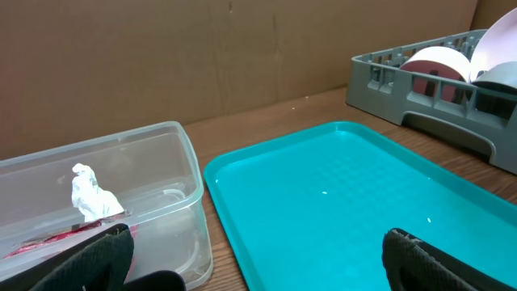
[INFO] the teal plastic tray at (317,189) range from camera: 0.36 metres
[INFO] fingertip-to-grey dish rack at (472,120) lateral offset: right: 0.32 metres
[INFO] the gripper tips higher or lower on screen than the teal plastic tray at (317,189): lower
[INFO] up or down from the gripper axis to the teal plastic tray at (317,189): down
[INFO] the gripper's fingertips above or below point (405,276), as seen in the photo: above
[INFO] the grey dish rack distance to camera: 0.39 metres
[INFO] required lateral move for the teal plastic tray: right
